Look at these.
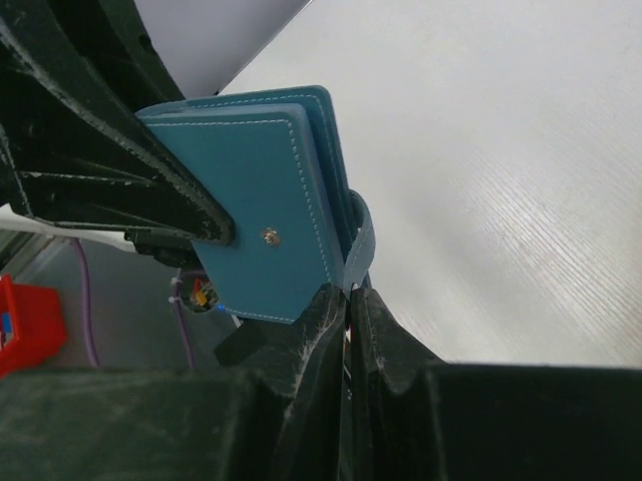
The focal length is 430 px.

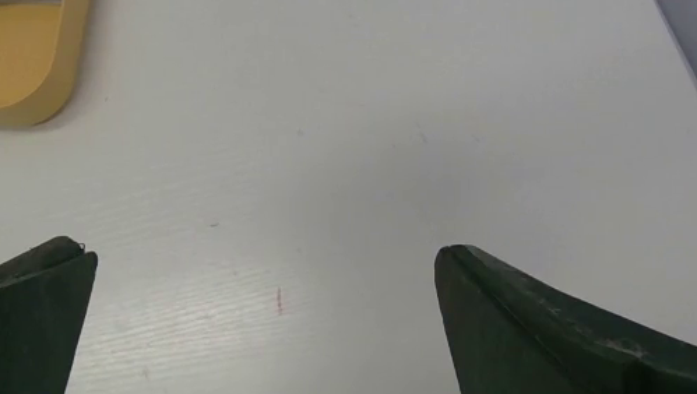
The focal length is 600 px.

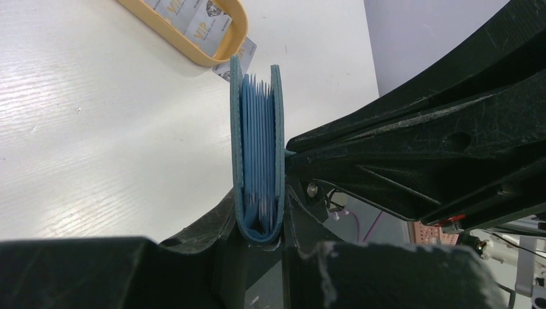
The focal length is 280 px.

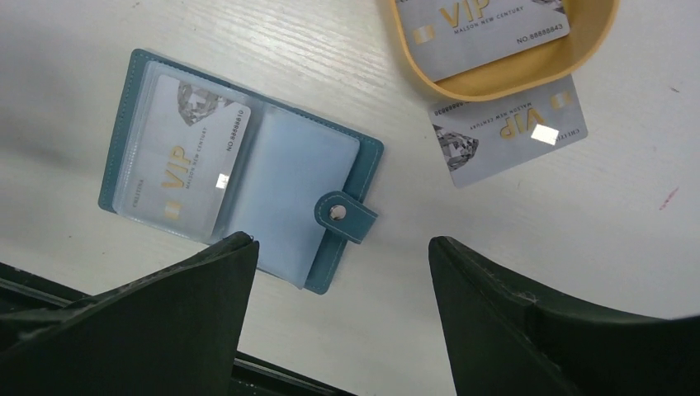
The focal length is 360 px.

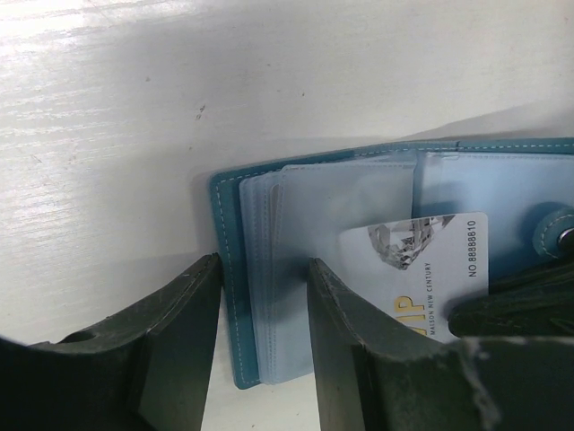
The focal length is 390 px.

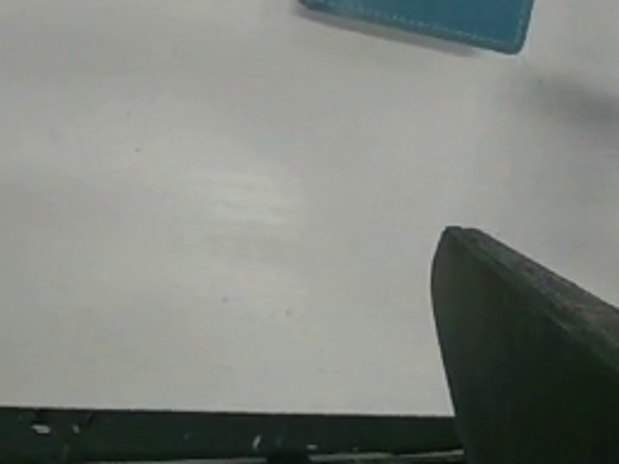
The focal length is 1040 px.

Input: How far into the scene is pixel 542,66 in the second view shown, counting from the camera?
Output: 17.1 inches
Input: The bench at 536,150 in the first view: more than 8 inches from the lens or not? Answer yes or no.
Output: yes
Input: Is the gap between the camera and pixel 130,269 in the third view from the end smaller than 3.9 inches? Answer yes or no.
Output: no
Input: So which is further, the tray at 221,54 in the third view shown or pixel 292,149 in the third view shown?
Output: the tray at 221,54 in the third view shown
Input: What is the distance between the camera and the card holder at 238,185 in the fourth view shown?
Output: 8.4 inches
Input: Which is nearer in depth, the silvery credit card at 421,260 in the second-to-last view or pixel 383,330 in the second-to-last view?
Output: pixel 383,330 in the second-to-last view
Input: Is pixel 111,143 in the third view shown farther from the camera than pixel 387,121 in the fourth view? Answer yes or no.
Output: yes
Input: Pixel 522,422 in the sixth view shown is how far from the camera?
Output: 4.7 inches
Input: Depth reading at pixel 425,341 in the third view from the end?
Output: 9.8 inches
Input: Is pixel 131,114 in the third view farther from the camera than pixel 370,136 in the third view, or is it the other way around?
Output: pixel 131,114 in the third view
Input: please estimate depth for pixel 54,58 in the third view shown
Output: 11.6 inches
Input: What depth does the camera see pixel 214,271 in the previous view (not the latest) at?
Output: 5.1 inches
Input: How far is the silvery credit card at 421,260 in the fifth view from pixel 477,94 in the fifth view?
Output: 2.9 inches
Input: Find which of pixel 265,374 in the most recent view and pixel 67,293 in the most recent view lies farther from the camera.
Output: pixel 265,374 in the most recent view
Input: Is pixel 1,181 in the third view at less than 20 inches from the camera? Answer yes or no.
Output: yes
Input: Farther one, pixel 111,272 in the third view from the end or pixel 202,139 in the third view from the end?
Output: pixel 111,272 in the third view from the end
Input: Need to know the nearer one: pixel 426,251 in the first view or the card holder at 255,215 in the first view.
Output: the card holder at 255,215 in the first view
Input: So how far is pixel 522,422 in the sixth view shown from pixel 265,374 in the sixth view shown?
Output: 8.9 inches
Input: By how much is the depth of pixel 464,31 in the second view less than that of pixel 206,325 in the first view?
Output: 5.5 inches
